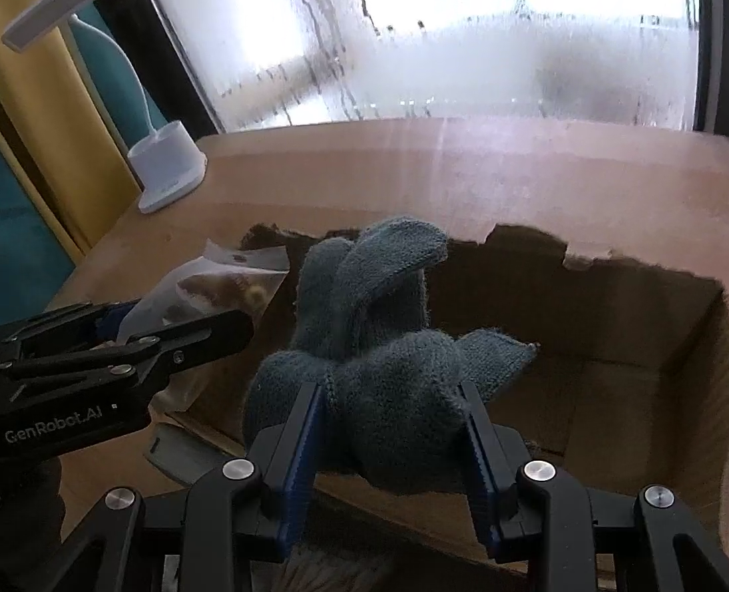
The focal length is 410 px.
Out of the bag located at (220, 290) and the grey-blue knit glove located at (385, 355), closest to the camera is the grey-blue knit glove.
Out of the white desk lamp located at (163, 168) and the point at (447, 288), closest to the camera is the point at (447, 288).
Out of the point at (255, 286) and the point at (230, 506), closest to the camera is the point at (230, 506).
